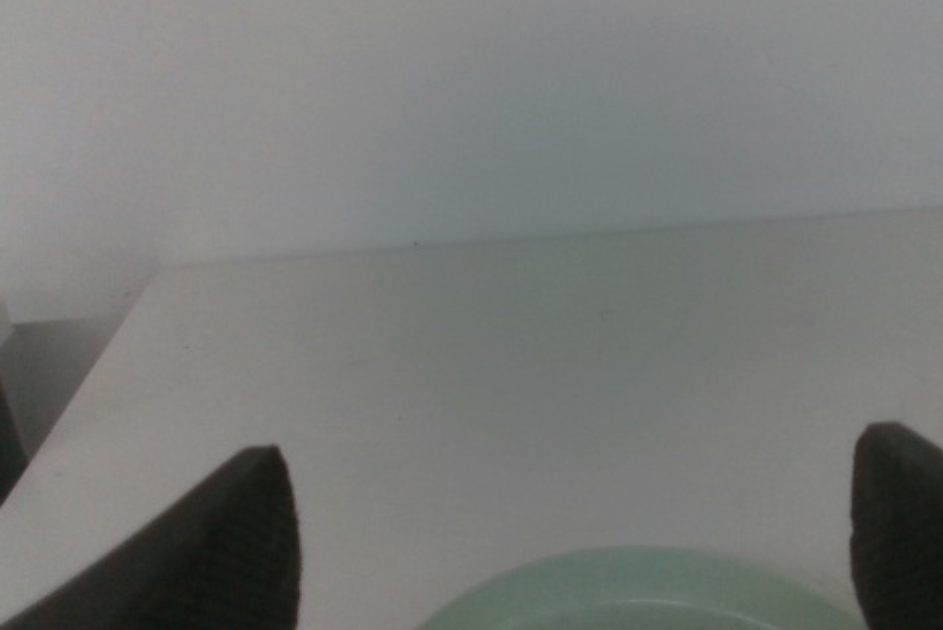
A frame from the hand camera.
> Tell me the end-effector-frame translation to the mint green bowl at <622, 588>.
Right 23 mm, down 167 mm, forward 182 mm.
